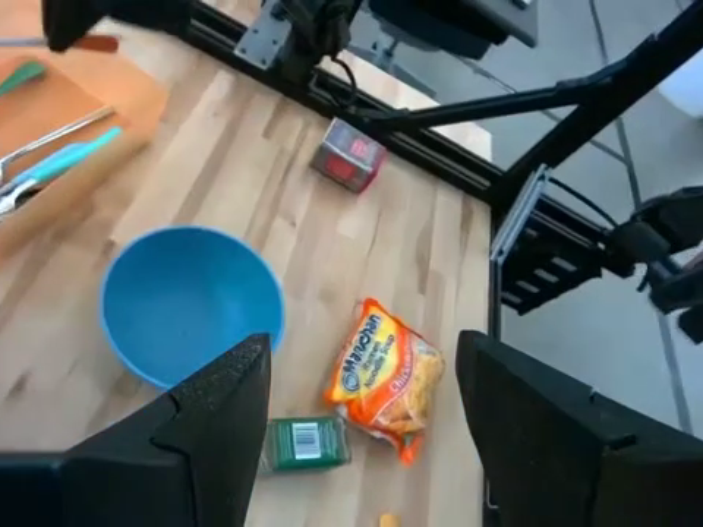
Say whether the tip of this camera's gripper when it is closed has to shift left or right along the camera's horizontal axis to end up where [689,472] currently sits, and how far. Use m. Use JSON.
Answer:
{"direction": "right", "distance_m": 0.030}

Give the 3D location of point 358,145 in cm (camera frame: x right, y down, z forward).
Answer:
(0.8, -15.1, 61.2)

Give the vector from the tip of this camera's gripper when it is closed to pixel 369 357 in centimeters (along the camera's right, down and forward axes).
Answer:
(1.4, 7.5, 36.7)

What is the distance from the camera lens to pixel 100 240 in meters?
0.44

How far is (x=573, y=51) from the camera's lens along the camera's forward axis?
12.031ft

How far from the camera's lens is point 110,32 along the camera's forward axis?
572 millimetres

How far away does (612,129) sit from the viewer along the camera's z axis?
336.5 cm

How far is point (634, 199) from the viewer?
2.99m

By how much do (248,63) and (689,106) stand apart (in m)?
4.76

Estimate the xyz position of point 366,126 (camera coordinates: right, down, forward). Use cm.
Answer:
(2.1, -19.7, 68.6)

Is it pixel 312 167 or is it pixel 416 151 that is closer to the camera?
pixel 312 167

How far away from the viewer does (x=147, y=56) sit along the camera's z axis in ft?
1.91

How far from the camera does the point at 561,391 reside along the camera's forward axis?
0.08 meters

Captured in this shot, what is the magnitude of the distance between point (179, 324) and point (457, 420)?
31.7cm

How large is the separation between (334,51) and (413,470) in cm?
51.7

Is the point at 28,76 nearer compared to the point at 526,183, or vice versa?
the point at 28,76

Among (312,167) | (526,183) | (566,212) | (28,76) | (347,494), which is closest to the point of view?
(347,494)

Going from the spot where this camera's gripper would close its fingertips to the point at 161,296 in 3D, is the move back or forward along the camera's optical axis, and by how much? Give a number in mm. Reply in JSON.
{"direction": "forward", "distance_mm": 317}

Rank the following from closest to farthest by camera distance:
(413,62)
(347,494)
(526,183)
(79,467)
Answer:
1. (79,467)
2. (347,494)
3. (526,183)
4. (413,62)

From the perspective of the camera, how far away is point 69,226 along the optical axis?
0.43 meters

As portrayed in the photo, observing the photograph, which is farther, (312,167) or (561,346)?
(561,346)

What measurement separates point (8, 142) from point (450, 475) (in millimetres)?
555

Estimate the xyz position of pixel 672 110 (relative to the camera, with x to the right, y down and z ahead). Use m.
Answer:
(2.685, -1.282, 4.112)

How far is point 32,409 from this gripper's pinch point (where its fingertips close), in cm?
36.0

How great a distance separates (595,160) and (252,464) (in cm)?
337.5

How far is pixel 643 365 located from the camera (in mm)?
2119

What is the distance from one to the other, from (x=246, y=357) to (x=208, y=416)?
2.4 centimetres
